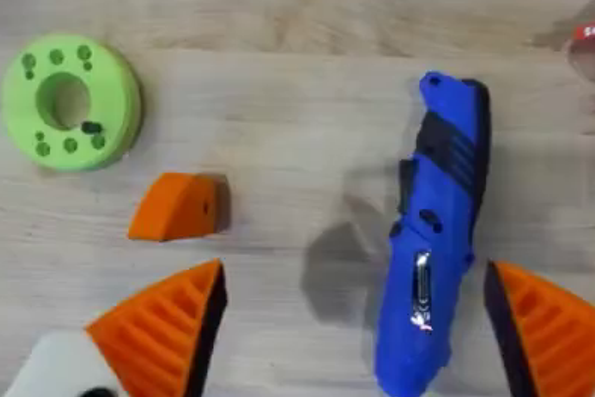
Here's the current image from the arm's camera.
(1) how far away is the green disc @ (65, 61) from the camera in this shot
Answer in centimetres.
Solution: 35.9 centimetres.
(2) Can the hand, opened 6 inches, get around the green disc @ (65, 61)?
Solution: yes
